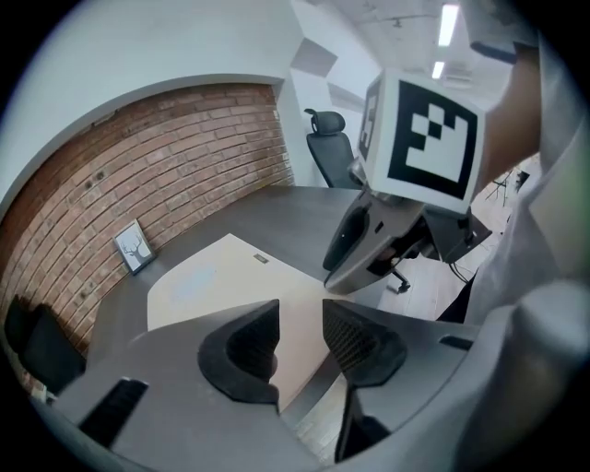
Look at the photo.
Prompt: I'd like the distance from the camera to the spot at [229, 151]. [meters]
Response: around 0.640 meters

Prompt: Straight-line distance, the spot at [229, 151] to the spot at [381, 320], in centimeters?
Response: around 87.0 centimeters

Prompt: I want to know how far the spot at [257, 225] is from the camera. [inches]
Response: around 17.9 inches

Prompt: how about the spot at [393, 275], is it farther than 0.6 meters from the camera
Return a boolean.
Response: true

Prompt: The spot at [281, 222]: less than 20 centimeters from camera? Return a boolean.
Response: false

